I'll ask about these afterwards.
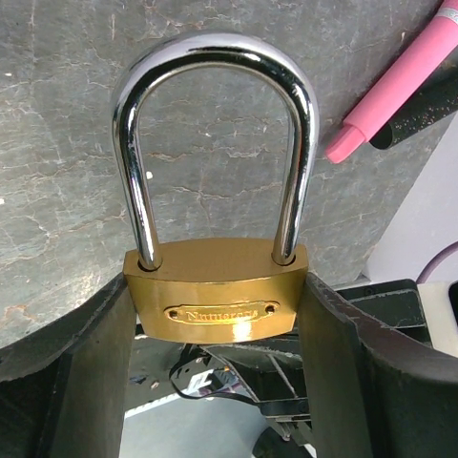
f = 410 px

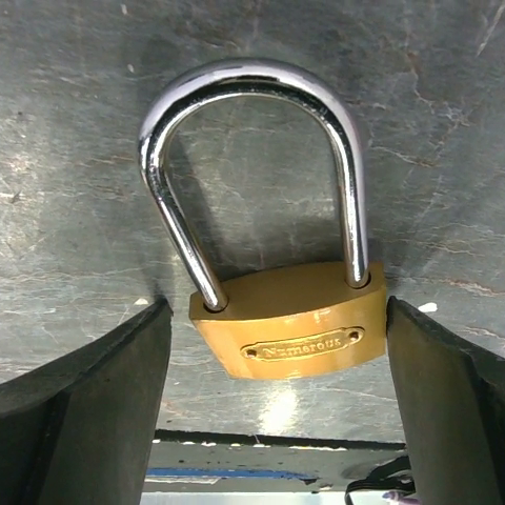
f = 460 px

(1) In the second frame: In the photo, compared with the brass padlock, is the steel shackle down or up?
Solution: Up
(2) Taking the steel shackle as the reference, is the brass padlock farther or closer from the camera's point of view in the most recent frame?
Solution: Farther
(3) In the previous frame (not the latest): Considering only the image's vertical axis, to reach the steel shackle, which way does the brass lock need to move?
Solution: Up
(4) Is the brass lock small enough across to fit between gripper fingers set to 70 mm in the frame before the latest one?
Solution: Yes
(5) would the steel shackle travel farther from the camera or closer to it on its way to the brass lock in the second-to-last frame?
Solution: Farther
